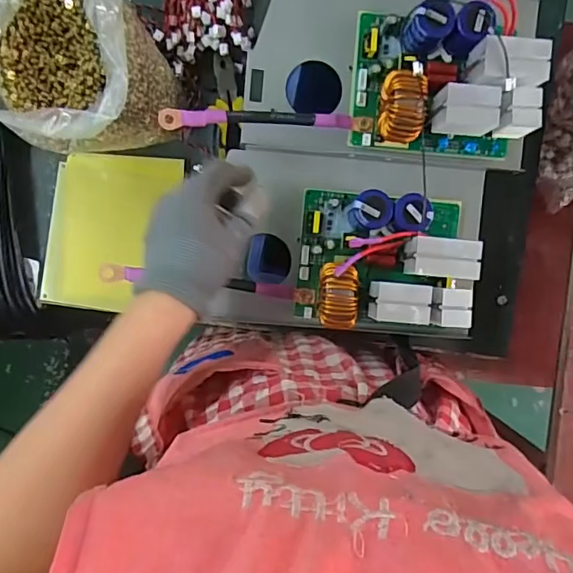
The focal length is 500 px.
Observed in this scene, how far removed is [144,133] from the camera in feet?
1.669

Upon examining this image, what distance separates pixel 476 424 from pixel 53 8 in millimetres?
532

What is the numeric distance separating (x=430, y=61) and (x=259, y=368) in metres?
0.316

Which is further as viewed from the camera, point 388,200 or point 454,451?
point 388,200

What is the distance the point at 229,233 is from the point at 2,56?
0.900 feet

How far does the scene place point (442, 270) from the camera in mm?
421

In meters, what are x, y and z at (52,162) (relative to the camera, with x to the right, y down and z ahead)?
(-0.261, -0.138, 0.562)

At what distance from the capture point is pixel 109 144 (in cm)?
48.5

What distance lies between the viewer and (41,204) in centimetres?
55.3

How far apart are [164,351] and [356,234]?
217 millimetres

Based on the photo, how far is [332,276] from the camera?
0.435 m

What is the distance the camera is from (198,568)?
0.171 m

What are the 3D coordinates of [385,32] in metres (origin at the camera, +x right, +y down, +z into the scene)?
(0.091, -0.236, 0.466)

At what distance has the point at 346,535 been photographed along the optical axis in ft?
0.604

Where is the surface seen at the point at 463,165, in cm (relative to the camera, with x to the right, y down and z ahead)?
(17.3, -11.8, 49.3)

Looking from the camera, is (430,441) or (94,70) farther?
(94,70)

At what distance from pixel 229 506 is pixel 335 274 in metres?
0.264

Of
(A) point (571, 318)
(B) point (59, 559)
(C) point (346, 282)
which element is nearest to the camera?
(B) point (59, 559)

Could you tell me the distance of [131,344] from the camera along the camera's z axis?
0.343 meters

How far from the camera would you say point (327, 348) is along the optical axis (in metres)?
0.445

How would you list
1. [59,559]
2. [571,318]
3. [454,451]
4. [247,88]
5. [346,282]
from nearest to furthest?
[59,559], [454,451], [346,282], [247,88], [571,318]

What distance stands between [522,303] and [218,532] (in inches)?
39.13

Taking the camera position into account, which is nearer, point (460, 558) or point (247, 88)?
point (460, 558)
